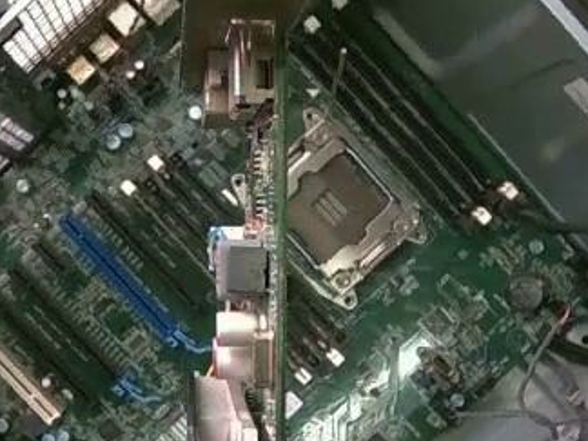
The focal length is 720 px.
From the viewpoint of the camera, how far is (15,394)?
392 millimetres

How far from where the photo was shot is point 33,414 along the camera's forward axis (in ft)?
1.284

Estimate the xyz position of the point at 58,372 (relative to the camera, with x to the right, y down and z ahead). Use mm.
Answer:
(-134, 87, 390)

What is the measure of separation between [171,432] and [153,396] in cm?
2.3

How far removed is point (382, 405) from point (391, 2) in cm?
22.9

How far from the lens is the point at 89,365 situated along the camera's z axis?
400mm

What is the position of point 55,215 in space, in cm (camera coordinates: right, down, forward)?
(-13.8, -0.3, 39.9)

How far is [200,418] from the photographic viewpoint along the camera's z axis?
5.26 inches

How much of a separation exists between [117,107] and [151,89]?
22mm

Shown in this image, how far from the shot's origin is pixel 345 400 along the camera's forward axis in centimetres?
42.4

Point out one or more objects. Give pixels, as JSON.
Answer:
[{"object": "gpu", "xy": [245, 287]}]

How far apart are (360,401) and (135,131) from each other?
0.206 meters

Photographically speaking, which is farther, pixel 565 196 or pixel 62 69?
pixel 565 196

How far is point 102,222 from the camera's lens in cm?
40.2

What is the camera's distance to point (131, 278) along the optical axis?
1.322 ft

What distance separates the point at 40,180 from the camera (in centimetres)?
39.9

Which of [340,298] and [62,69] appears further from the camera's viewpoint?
[340,298]
